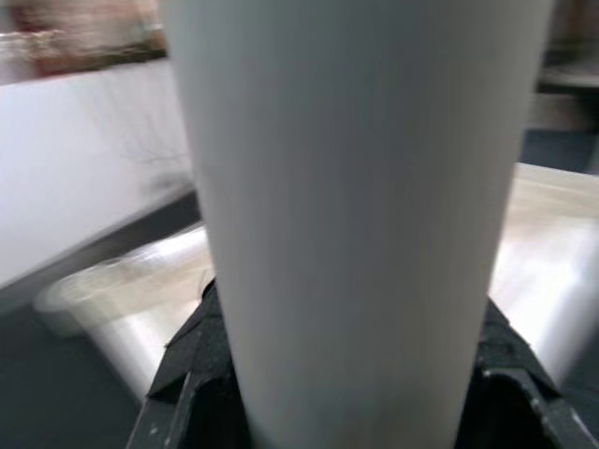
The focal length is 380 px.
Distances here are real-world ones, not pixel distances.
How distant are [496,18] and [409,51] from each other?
0.033ft

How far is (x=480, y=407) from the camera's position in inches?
2.45

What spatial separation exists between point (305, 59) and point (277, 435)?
5.3cm

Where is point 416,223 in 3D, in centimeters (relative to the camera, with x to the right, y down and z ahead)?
(1.5, 0.0, 4.9)

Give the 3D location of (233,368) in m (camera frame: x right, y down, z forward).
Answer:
(-0.010, 0.024, 0.061)

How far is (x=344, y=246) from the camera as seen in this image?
50 mm

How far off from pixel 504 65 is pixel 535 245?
37.0 cm

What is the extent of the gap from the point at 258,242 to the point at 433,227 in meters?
0.023

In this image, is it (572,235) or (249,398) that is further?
(572,235)

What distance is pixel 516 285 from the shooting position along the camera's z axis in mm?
314

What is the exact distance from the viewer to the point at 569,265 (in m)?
0.316

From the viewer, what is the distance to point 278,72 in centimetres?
4.2

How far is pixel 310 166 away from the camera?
46 mm

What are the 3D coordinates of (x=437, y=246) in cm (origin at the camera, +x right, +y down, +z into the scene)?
(1.8, 0.3, 5.0)

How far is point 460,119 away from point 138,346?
30.6cm

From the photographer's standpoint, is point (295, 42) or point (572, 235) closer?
point (295, 42)

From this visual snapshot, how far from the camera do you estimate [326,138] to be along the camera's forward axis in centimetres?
4.4

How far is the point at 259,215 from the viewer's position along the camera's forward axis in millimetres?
50

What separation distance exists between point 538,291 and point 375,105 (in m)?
0.327

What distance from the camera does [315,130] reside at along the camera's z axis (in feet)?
0.145

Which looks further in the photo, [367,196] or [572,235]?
[572,235]
